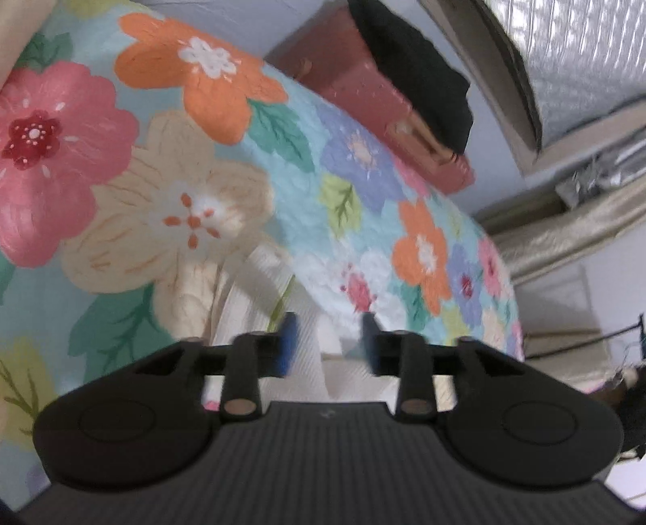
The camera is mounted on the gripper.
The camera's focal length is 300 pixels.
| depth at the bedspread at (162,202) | 0.173 m |
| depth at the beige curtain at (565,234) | 0.901 m |
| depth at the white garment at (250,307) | 0.200 m |
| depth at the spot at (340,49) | 0.364 m |
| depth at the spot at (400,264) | 0.348 m |
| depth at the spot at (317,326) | 0.233 m |
